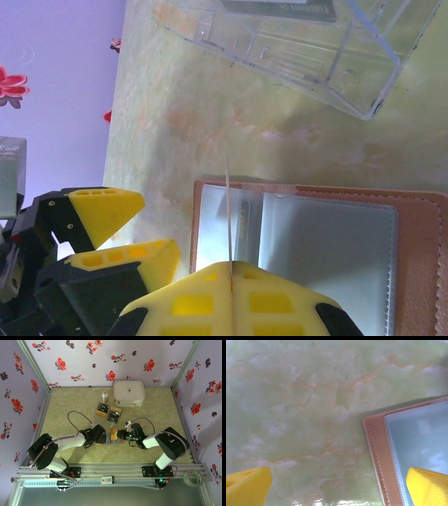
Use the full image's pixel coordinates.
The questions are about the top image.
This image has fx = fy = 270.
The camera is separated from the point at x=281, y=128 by 14.5 cm.
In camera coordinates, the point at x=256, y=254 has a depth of 14.1 cm.
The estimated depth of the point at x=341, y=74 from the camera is 11.7 cm.
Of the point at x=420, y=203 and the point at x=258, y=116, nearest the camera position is the point at x=420, y=203.
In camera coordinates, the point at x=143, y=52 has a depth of 41.7 cm.
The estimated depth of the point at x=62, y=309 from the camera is 13.1 cm.
